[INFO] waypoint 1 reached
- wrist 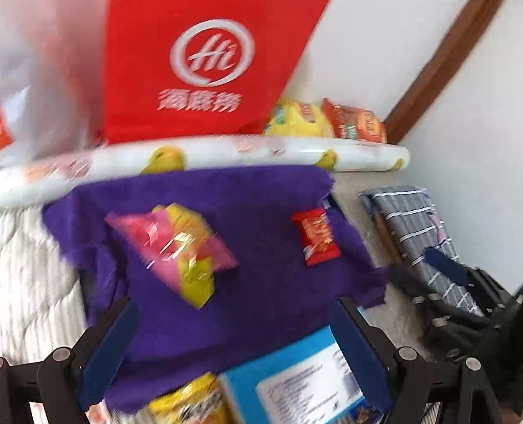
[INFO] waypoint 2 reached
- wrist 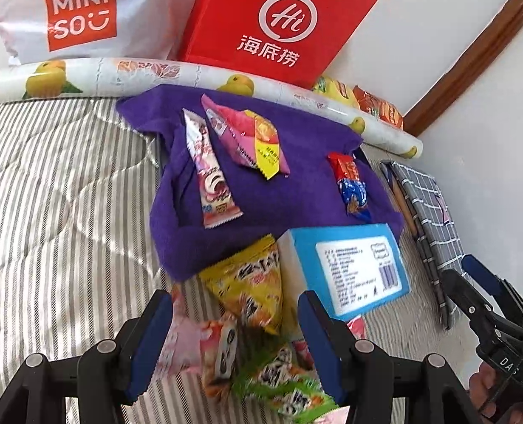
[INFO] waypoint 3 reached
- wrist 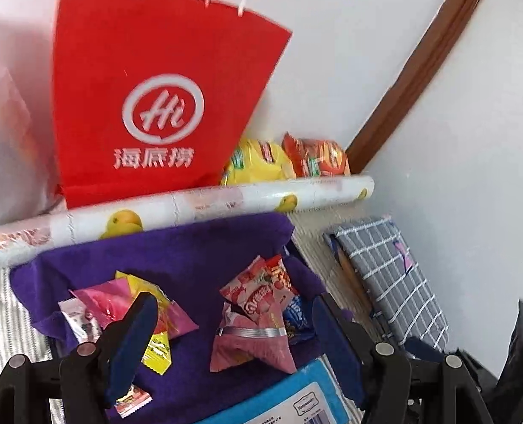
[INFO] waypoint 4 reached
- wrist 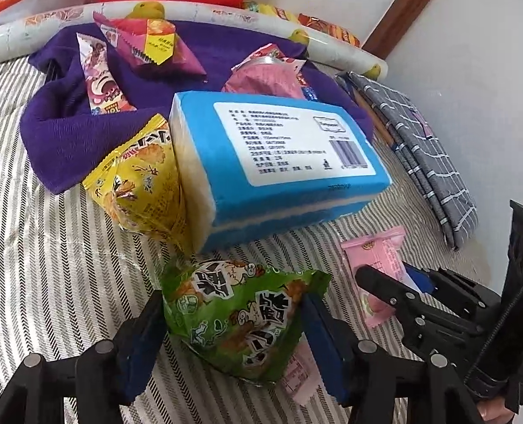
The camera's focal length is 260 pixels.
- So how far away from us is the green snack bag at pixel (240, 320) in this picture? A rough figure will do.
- 10 centimetres.
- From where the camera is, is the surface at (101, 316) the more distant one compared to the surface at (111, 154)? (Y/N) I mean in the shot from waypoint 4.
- N.
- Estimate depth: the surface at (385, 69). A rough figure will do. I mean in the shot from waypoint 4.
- 52 centimetres.
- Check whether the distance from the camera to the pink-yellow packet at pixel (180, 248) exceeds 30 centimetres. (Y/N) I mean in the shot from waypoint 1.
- N.
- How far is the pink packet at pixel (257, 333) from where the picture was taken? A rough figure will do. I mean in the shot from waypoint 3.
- 23 centimetres.
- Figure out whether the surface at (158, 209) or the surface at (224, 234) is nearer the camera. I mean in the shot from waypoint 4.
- The surface at (158, 209).
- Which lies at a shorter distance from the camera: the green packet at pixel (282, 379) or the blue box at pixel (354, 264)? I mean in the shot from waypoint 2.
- The green packet.
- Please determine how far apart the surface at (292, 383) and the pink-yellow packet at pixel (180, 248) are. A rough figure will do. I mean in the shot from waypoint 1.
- 14 centimetres.
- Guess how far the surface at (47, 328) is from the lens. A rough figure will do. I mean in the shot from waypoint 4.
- 9 centimetres.
